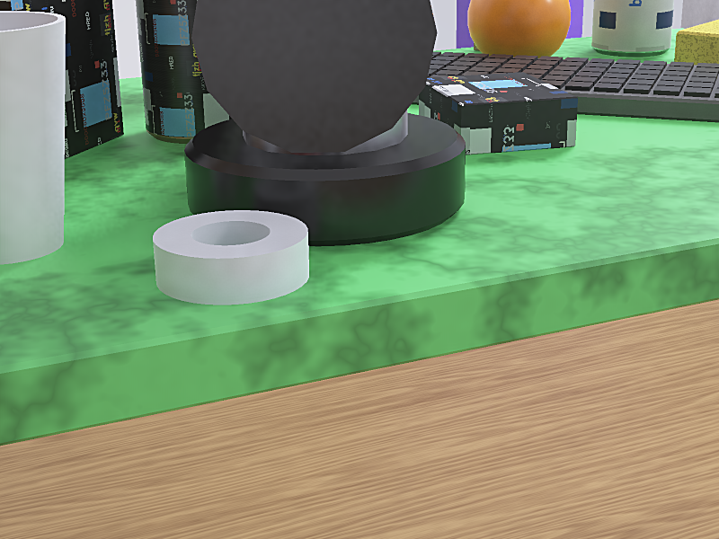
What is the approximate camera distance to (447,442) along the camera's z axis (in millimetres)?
2096

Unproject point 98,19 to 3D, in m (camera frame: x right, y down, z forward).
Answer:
(-0.154, -0.147, 0.673)

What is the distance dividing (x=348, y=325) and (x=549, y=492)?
1.562 m

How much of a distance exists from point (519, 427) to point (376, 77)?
68.06 inches

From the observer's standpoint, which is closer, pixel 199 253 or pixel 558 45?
pixel 199 253

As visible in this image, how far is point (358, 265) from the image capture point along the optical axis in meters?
0.481

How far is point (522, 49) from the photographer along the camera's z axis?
889 millimetres

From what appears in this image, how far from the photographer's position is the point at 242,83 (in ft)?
1.605

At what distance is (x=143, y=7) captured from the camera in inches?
26.35

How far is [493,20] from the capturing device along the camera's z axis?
883mm

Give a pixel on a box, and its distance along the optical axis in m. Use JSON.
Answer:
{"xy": [501, 111], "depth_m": 0.649}

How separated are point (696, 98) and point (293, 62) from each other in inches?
13.38

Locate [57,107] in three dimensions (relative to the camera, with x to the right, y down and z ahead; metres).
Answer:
(-0.128, -0.069, 0.484)

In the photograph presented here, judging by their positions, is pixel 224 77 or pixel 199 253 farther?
pixel 224 77

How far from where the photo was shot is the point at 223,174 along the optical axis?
1.661ft

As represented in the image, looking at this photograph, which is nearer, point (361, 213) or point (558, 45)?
point (361, 213)

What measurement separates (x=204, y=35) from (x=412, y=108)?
1.018 feet

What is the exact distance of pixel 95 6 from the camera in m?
0.669
